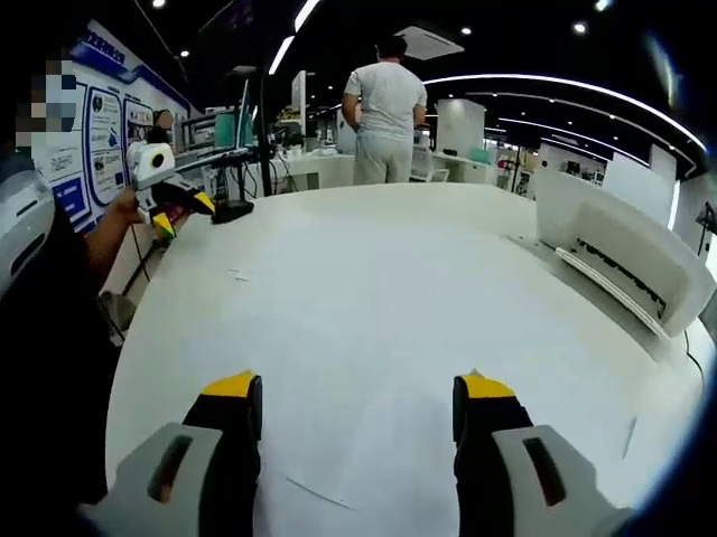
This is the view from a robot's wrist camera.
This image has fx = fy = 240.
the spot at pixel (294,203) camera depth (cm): 50.9
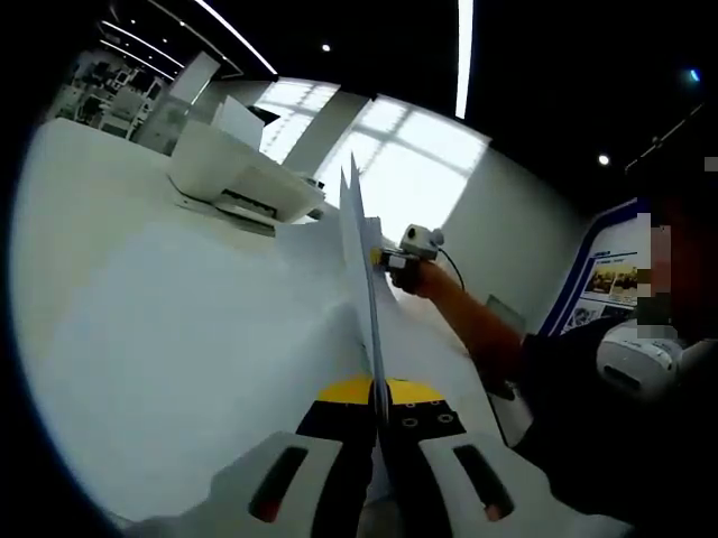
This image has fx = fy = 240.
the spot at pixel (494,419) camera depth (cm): 24.5
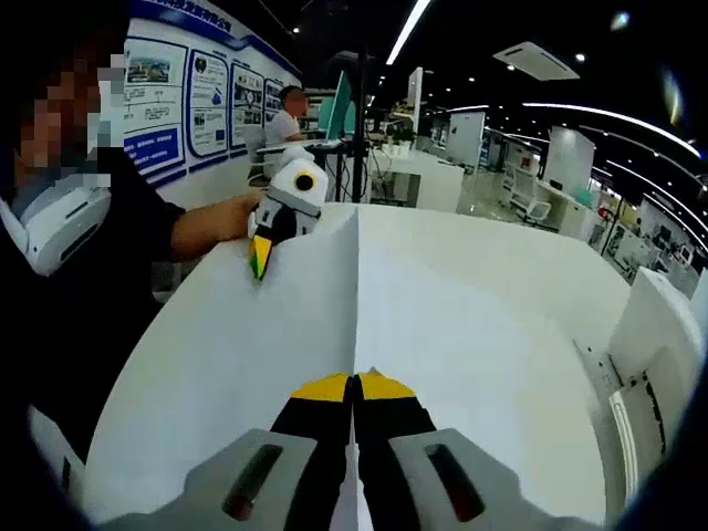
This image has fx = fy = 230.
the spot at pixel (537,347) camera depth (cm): 20.8
